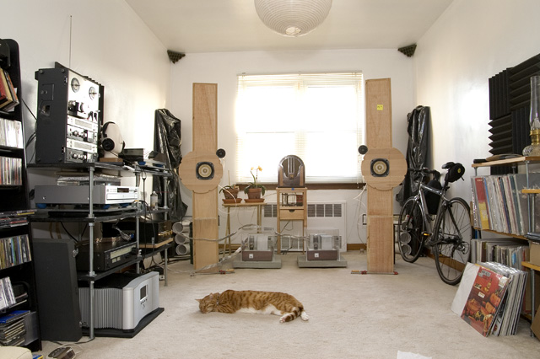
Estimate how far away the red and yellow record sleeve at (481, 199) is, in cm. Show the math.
Edges: (477, 176), (483, 230)
Real span ≈ 40.1 cm
Span in the image = √((483 − 477)² + (230 − 176)²) = 54 px
Focal length ≈ 360 px
Distance = focal length × real span / span in the image = 360 × 40.1 / 54 = 267.3 cm
